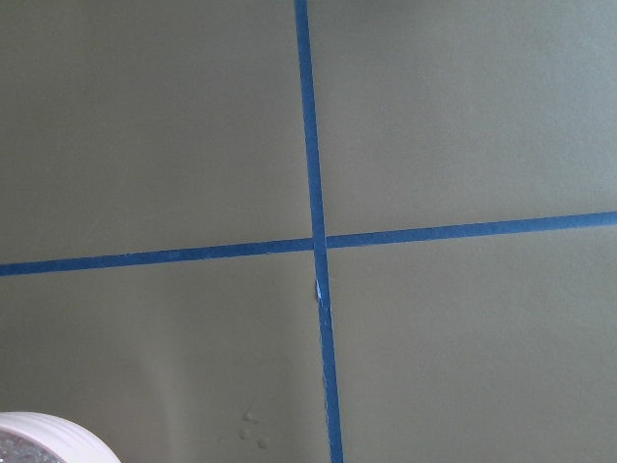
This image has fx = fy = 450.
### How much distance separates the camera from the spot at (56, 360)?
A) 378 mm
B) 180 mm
A)

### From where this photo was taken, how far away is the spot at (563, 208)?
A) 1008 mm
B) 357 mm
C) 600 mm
B)

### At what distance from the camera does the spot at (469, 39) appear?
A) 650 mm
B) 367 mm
B)

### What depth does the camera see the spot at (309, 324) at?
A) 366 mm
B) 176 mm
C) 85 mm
A)

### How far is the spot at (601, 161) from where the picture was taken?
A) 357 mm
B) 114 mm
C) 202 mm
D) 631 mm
A)

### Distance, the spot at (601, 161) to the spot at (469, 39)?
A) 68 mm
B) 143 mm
B)

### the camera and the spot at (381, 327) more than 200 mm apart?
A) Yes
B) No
A)

